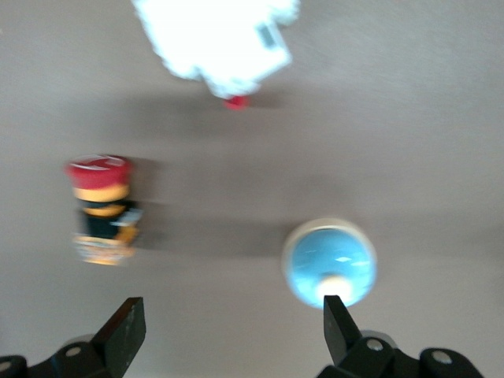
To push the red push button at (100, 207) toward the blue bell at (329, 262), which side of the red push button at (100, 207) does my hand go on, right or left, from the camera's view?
Left

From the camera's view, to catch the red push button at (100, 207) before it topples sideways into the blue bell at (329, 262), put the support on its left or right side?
Right

